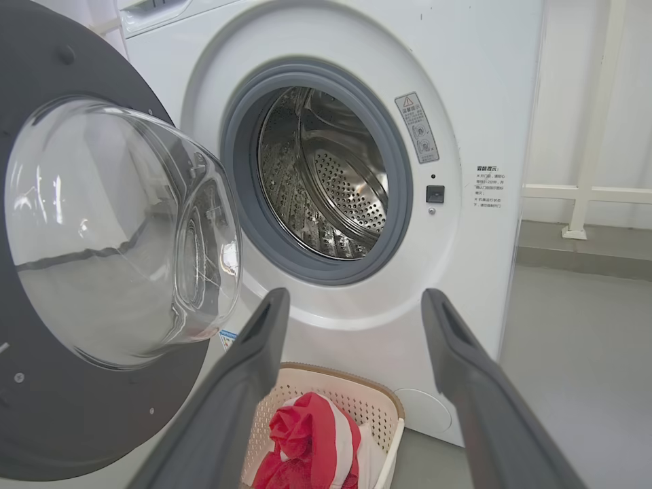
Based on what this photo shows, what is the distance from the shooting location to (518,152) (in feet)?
1.130

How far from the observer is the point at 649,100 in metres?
0.964

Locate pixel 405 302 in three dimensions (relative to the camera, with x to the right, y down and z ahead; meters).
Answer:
(0.120, 0.089, 0.503)

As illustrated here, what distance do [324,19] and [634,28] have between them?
1.103 meters

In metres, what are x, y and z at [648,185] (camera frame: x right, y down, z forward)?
(1.059, -0.197, 1.029)

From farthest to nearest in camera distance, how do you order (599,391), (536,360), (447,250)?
(536,360) > (599,391) > (447,250)

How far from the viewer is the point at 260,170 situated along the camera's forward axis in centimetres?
66.5

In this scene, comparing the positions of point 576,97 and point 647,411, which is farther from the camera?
point 576,97

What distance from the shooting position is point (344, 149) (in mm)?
868

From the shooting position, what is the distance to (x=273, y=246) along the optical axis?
629 mm

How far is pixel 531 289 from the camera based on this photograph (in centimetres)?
99.9

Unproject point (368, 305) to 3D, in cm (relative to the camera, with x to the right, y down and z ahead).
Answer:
(6.9, 10.3, 54.9)

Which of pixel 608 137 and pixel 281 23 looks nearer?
pixel 281 23

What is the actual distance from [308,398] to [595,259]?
1.032 m

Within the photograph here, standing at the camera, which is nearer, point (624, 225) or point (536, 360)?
point (536, 360)

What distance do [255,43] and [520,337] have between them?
2.795ft

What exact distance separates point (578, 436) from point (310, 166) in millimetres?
860

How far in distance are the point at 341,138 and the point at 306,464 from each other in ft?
2.342

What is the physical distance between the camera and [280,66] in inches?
18.42

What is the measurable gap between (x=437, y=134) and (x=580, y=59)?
1.015 meters

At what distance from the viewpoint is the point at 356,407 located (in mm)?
593

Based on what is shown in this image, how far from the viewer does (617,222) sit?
1.145 m

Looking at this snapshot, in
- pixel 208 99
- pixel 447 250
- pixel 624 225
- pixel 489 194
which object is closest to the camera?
pixel 489 194
